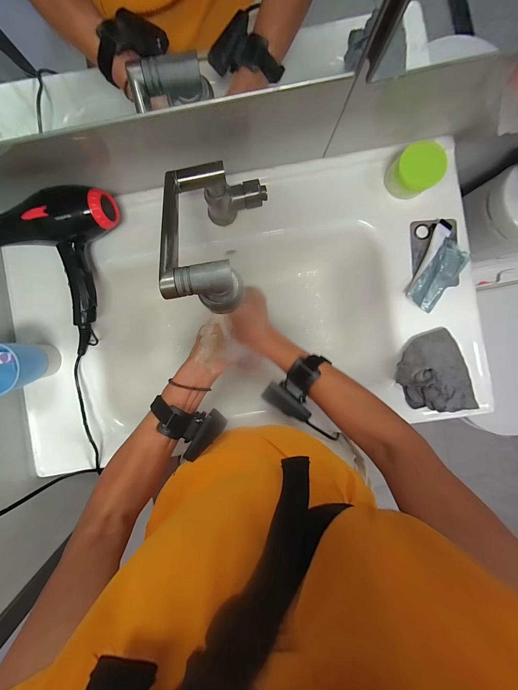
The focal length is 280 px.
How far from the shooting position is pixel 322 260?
1.783ft

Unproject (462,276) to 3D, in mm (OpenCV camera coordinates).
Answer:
(339, -124, 482)

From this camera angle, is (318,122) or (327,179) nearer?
(318,122)

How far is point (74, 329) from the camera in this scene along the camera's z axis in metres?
0.44

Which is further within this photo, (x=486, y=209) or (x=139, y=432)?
(x=486, y=209)

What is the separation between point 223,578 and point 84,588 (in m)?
0.16

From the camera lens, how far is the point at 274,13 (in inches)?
11.78

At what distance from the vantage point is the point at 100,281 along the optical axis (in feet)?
1.54

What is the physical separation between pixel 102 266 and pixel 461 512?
1.849 ft

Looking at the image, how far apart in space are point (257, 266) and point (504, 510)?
5.076 feet

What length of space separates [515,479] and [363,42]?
5.438ft

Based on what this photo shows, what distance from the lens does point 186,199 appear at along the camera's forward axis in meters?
0.45

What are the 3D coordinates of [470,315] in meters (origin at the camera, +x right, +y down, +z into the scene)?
(0.353, -0.058, 0.490)

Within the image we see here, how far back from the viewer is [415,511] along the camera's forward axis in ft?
0.88

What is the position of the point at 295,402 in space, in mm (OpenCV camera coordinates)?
(46, 73, 392)

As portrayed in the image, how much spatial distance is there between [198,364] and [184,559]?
205 mm

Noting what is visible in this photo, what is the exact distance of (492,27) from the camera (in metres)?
1.18

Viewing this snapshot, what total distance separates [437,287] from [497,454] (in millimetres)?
1223

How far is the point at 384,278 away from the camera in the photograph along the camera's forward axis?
49.4 centimetres

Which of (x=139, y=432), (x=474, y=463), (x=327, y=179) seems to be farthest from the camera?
(x=474, y=463)

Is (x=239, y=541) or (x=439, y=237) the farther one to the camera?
(x=439, y=237)

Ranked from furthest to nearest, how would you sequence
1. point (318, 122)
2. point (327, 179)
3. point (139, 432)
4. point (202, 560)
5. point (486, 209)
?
point (486, 209)
point (327, 179)
point (318, 122)
point (139, 432)
point (202, 560)

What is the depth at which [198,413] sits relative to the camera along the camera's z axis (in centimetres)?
38.2
